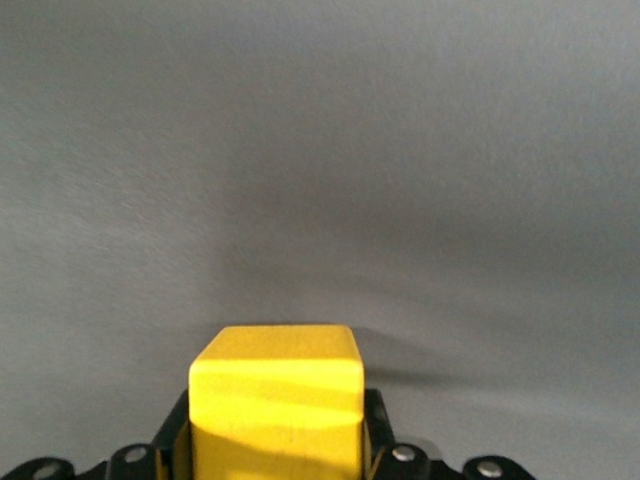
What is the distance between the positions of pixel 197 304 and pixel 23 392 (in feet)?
0.28

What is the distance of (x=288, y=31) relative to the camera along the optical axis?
19.1 centimetres

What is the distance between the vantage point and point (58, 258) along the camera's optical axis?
18.9cm

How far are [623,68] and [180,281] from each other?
200 millimetres

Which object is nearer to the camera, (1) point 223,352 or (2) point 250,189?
(1) point 223,352

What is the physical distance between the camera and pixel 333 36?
19.1 cm

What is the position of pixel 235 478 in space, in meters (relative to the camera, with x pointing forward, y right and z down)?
(0.128, -0.024, 0.067)

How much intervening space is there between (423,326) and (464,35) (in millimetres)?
119

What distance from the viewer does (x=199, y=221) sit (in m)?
0.19

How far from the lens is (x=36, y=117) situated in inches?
7.43

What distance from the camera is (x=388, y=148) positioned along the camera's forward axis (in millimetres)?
192

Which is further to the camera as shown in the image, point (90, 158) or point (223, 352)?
point (90, 158)

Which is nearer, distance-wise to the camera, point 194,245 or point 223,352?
point 223,352

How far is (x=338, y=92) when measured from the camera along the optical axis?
0.19 meters

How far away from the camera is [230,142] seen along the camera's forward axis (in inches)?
7.50

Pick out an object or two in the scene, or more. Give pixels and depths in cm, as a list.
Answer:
- block (275, 409): 12.9 cm

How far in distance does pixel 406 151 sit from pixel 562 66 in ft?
0.23

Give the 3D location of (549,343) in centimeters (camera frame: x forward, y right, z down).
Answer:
(19.4, 9.4, 4.3)
